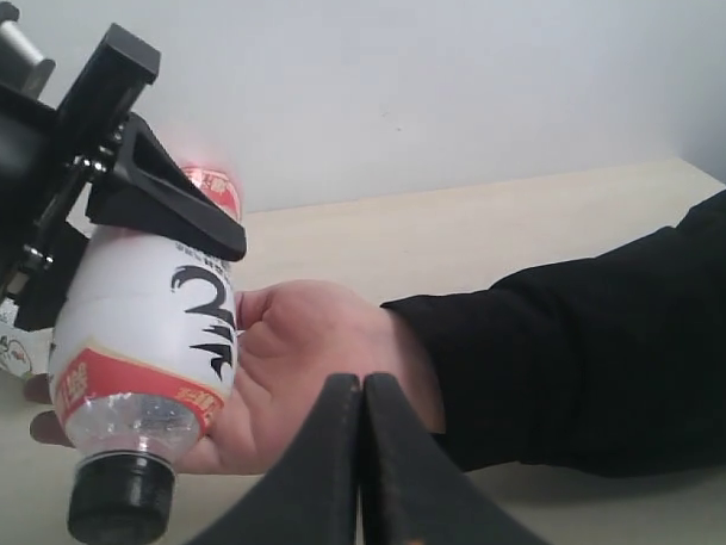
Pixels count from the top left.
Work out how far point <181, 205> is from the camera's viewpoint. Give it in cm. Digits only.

24.2

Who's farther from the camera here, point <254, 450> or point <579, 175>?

point <579, 175>

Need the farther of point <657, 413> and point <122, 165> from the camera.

point <657, 413>

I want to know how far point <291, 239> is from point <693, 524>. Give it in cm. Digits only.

45.6

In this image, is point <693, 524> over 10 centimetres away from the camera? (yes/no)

Yes.

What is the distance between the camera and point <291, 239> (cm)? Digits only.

64.8

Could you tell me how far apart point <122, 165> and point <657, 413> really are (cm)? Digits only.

25.0

